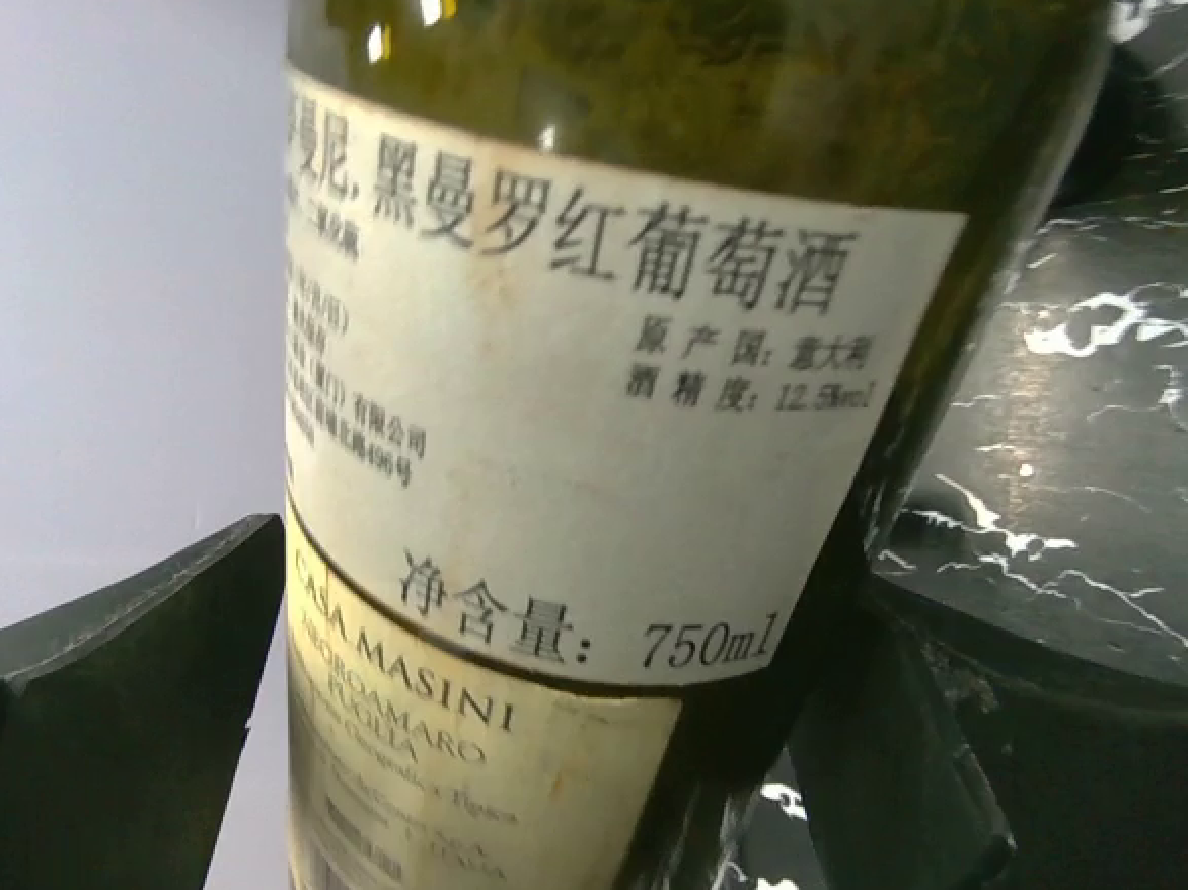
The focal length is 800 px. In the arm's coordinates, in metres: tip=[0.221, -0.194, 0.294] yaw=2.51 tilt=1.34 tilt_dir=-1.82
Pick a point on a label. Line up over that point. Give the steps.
Label: pixel (586, 390)
Spot straight below the gripper: (1146, 592)
Gap right in the picture ≈ 0.077 m (measured in the arm's xy plane; from this camera angle, the point appears left of the landing spot)
Gap up in the picture ≈ -0.001 m
Picture right, in the arm's axes = (cos(yaw), sin(yaw)) = (cos(2.51), sin(2.51)) = (-0.807, 0.590)
Picture up, in the arm's axes = (-sin(yaw), cos(yaw)) = (-0.590, -0.807)
Move = gap right · picture right + gap up · picture up = 0.077 · (-0.807, 0.590) + (-0.001) · (-0.590, -0.807) = (-0.062, 0.046) m
New position = tip + move = (0.221, -0.194) + (-0.062, 0.046) = (0.159, -0.148) m
Distance to move = √((-0.062)² + 0.046²) = 0.077 m
Lined up before the move (within 0.02 m)? 0.077 ≥ 0.02, so no
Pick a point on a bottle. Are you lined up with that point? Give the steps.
Bottle: pixel (657, 224)
Spot straight below the gripper: (1146, 592)
Gap right in the picture ≈ 0.087 m (measured in the arm's xy plane; from this camera angle, the point appears left of the landing spot)
Gap up in the picture ≈ 0.009 m
Picture right, in the arm's axes = (cos(yaw), sin(yaw)) = (cos(2.51), sin(2.51)) = (-0.807, 0.590)
Picture up, in the arm's axes = (-sin(yaw), cos(yaw)) = (-0.590, -0.807)
Move = gap right · picture right + gap up · picture up = 0.087 · (-0.807, 0.590) + 0.009 · (-0.590, -0.807) = (-0.076, 0.044) m
New position = tip + move = (0.221, -0.194) + (-0.076, 0.044) = (0.145, -0.150) m
Distance to move = √((-0.076)² + 0.044²) = 0.088 m
Lined up (within 0.02 m)? 0.088 ≥ 0.02, so no
